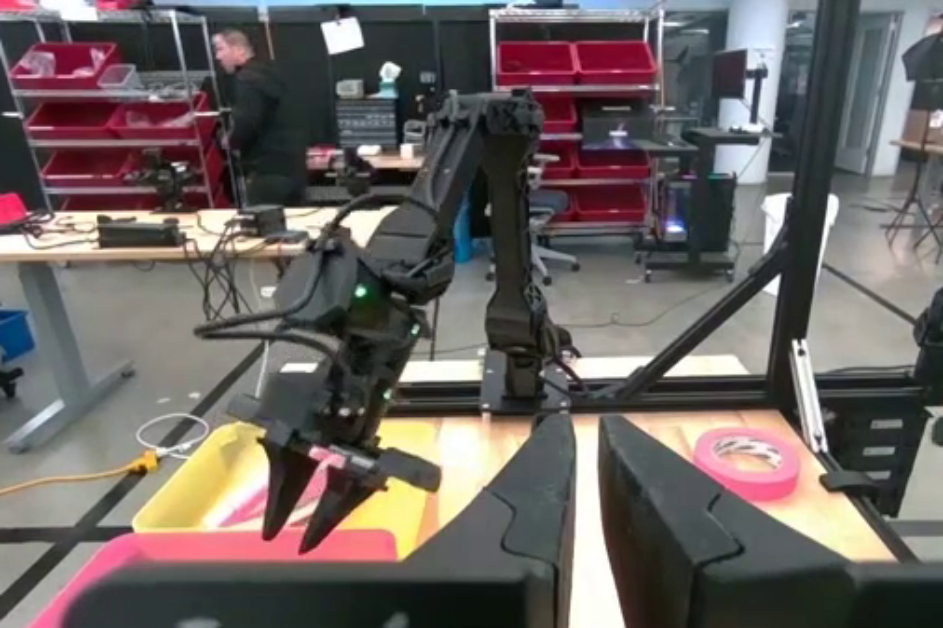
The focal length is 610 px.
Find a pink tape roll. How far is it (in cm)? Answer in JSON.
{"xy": [759, 485], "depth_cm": 66.3}
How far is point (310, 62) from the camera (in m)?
3.978
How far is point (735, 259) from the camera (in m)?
3.888
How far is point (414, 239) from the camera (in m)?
0.519
